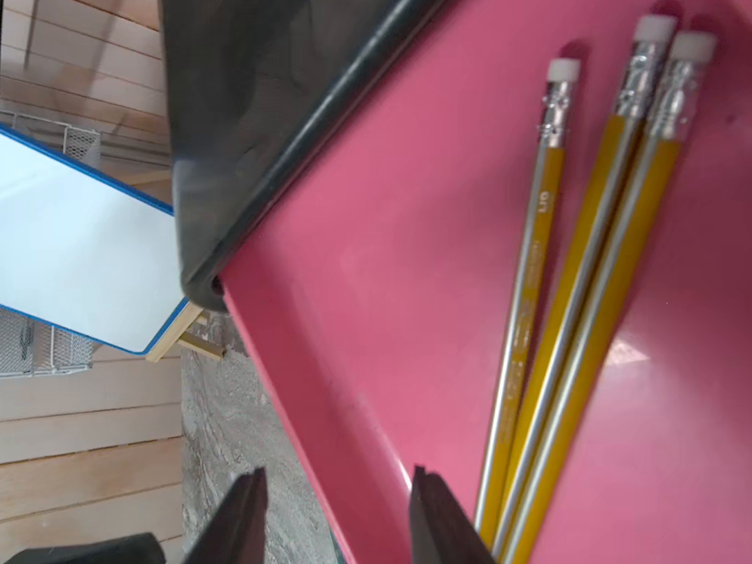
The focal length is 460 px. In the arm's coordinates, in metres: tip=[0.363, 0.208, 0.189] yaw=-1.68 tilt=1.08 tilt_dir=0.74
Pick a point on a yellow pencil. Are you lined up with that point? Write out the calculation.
Yellow pencil: pixel (656, 27)
Where the gripper would land if it went straight down: (532, 447)
Offset right in the image ~ 0.047 m
Offset up in the image ~ 0.091 m
Image right, in the arm's axes = (cos(yaw), sin(yaw)) = (cos(-1.68), sin(-1.68)) = (-0.109, -0.994)
Image up, in the arm's axes = (-sin(yaw), cos(yaw)) = (0.994, -0.109)
Move = offset right * image right + offset up * image up = 0.047 * (-0.109, -0.994) + 0.091 * (0.994, -0.109) = (0.085, -0.057) m
Target = tip + move = (0.363, 0.208) + (0.085, -0.057) = (0.448, 0.151) m
Distance to move = sqrt(0.085**2 + (-0.057)**2) = 0.102 m
Lined up (within 0.02 m)? 0.102 >= 0.02, so no
